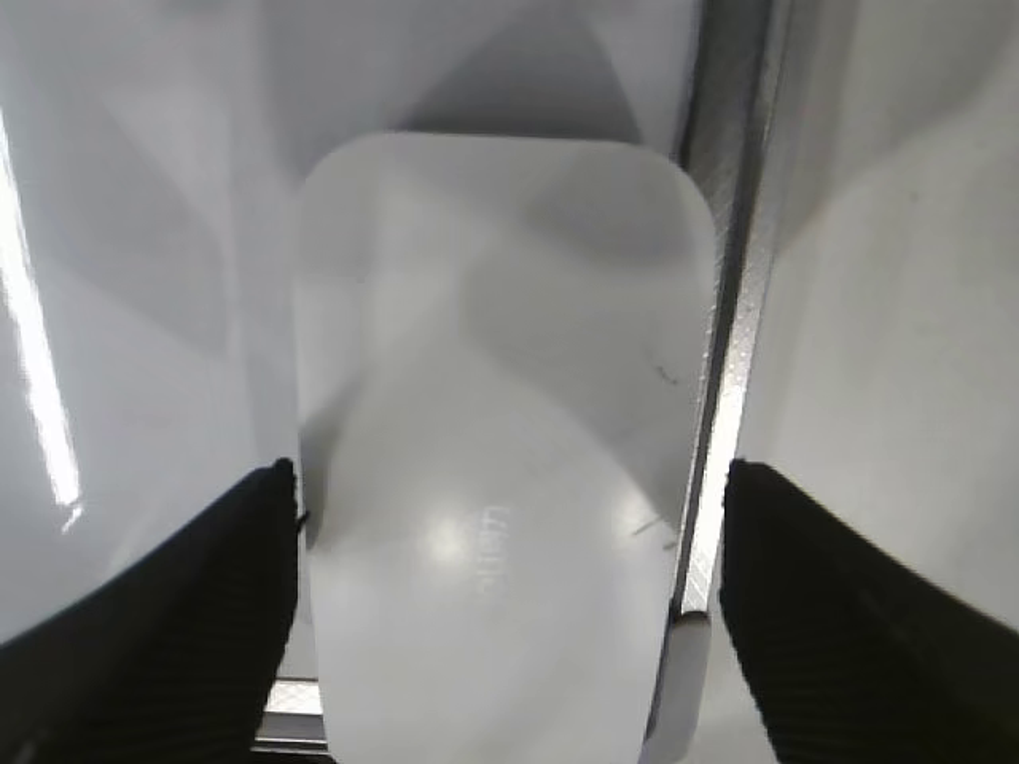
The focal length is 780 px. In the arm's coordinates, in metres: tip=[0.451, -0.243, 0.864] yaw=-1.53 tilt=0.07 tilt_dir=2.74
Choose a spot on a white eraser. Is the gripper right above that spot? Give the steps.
White eraser: pixel (502, 448)
Where the gripper would land: (506, 495)
Error right in the picture ≈ -0.001 m
Error up in the picture ≈ 0.008 m
Picture right, in the arm's axes = (cos(yaw), sin(yaw)) = (cos(-1.53), sin(-1.53)) = (0.041, -0.999)
Picture up, in the arm's axes = (-sin(yaw), cos(yaw)) = (0.999, 0.041)
Move = error right * picture right + error up * picture up = -0.001 * (0.041, -0.999) + 0.008 * (0.999, 0.041) = (0.008, 0.001) m
New position = tip + move = (0.451, -0.243) + (0.008, 0.001) = (0.459, -0.242) m
Length of the move = sqrt(0.008^2 + 0.001^2) = 0.008 m
Lined up (within 0.02 m)? 0.008 < 0.02, so yes
